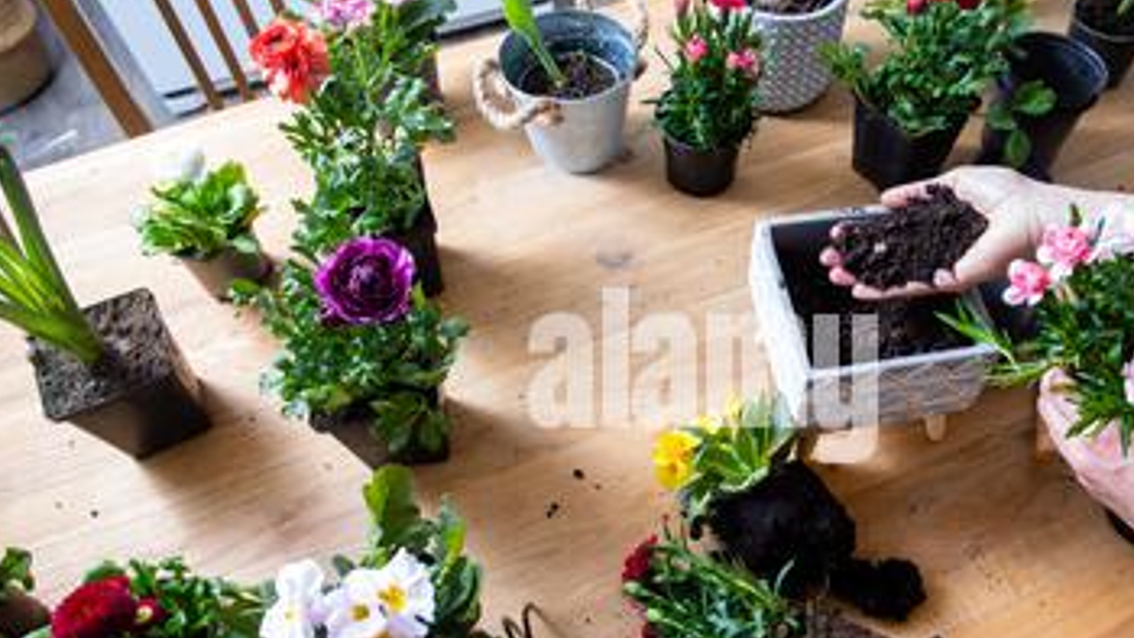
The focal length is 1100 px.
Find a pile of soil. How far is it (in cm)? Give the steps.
Position in the image: (912, 241)
Edges: (844, 263), (983, 218)
Size in the image = sqrt((983 - 844)^2 + (263 - 218)^2) = 146 px
Actual size ≈ 12.0 cm
Depth = focal length * actual size / size in the image = 1100 * 12.0 / 146 = 90.4 cm
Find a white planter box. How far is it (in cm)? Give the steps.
Position in the image: (853, 380)
Edges: (750, 263), (934, 416)
Size in the image = sqrt((934 - 750)^2 + (416 - 263)^2) = 239 px
Actual size ≈ 18.8 cm
Depth = focal length * actual size / size in the image = 1100 * 18.8 / 239 = 86.5 cm
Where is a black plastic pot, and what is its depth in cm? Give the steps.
Position in the image: (124, 380)
Edges: (34, 341), (208, 425)
Size in the image = sqrt((208 - 34)^2 + (425 - 341)^2) = 193 px
Actual size ≈ 15.2 cm
Depth = focal length * actual size / size in the image = 1100 * 15.2 / 193 = 86.6 cm
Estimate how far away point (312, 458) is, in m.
0.911
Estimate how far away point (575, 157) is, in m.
1.078
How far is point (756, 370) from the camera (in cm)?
96.9
